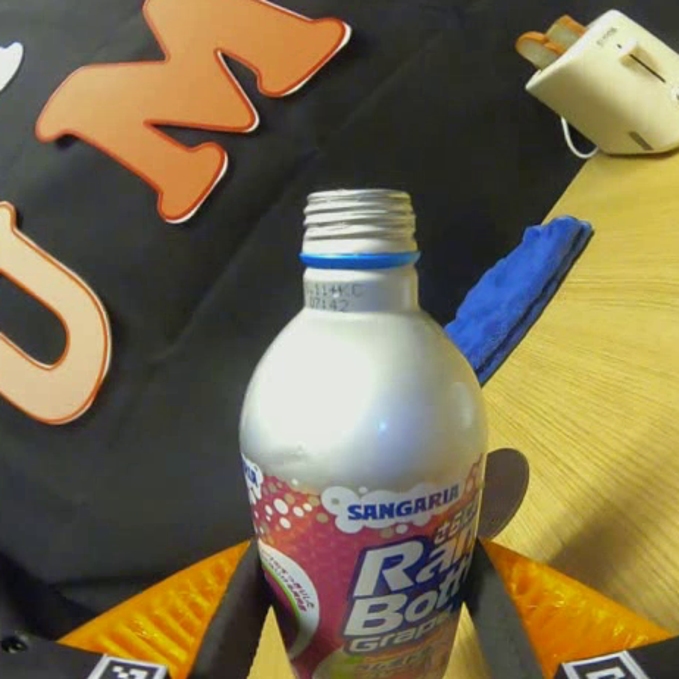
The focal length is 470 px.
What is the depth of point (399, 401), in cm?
9.0
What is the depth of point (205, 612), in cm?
9.1
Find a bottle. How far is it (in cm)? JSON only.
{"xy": [363, 400], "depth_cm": 8.9}
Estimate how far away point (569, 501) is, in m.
0.225
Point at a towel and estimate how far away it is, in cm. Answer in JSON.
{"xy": [521, 282], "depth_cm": 44.2}
